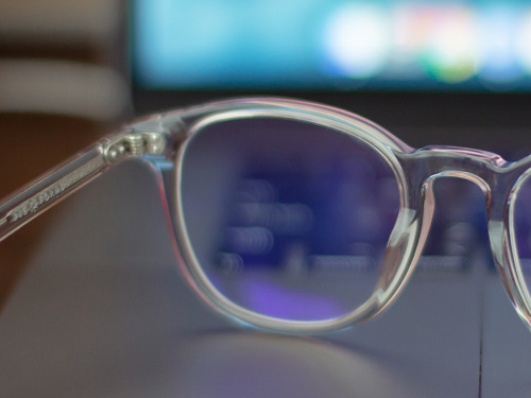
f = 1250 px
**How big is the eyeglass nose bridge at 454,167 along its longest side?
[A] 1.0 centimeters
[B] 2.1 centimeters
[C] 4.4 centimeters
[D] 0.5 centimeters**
B

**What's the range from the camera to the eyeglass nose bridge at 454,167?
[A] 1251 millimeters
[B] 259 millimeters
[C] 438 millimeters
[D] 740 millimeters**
B

